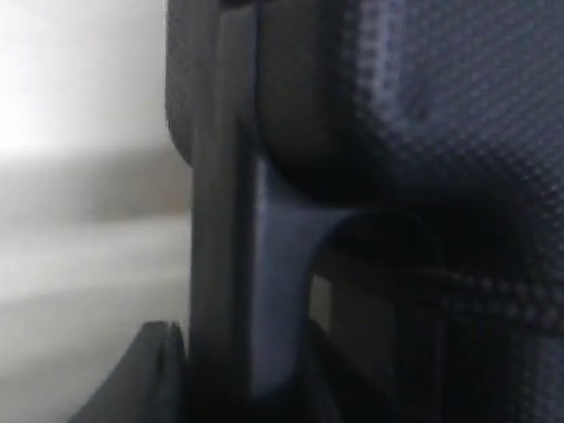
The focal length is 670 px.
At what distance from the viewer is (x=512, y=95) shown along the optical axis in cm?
8.5

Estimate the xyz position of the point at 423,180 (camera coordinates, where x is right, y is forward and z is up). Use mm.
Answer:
(17, 84, 4)

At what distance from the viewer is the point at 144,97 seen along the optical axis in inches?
7.92

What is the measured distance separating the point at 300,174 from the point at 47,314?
0.420ft

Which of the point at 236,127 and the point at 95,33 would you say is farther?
the point at 95,33

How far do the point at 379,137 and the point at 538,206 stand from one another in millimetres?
25

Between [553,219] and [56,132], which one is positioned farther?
[56,132]

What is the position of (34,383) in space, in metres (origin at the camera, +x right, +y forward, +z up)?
(-0.070, 0.187, -0.049)

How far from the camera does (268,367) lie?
0.093 m

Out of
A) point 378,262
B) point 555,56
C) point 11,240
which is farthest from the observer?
point 11,240

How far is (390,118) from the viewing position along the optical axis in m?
0.079

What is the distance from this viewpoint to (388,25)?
0.256ft

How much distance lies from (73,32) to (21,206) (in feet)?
0.173

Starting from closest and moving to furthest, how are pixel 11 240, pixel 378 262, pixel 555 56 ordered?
1. pixel 555 56
2. pixel 378 262
3. pixel 11 240

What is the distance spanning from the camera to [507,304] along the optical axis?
0.094 metres

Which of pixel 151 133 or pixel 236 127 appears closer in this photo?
pixel 236 127

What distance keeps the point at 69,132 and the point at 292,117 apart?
127 mm

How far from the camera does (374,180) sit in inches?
3.26

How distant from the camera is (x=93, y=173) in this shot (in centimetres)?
19.5

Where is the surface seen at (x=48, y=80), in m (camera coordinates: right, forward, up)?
(-0.067, 0.191, 0.038)

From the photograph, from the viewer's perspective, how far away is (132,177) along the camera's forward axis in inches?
7.85
